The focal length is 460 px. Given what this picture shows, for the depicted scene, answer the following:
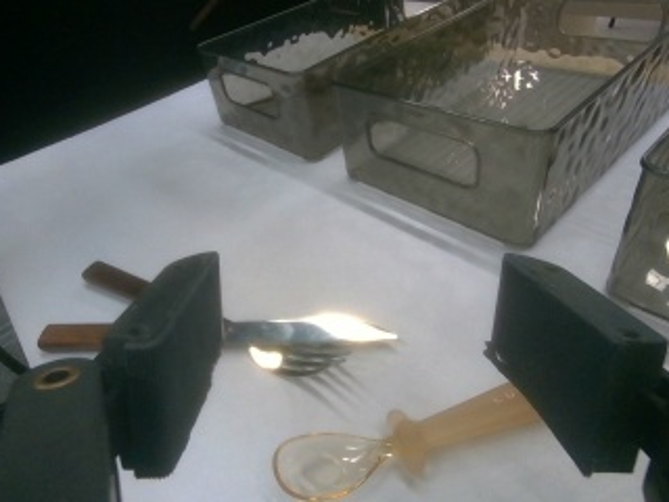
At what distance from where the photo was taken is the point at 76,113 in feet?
3.937

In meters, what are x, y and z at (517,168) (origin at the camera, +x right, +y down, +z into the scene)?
(0.094, -0.042, 0.237)

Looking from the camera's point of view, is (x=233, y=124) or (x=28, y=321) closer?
(x=28, y=321)

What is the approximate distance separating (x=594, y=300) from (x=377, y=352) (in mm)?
158

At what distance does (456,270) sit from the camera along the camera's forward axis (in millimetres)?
265

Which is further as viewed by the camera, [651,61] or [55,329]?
[651,61]

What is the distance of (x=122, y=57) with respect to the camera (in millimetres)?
1192

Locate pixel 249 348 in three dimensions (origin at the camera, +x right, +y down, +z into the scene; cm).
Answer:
(-4.5, 5.2, 24.1)

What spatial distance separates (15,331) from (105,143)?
26.0 centimetres

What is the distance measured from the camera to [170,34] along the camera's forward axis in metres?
1.235

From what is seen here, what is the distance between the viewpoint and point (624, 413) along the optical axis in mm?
70

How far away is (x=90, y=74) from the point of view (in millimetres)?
1171

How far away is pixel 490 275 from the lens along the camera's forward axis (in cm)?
26.0

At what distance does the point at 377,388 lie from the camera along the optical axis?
0.215 metres

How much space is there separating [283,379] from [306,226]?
122mm

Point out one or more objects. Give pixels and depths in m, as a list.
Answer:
- knife blade [335,329]: 0.243 m

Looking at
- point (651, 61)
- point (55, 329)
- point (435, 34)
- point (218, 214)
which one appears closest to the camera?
point (55, 329)

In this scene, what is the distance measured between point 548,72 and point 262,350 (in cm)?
39.0
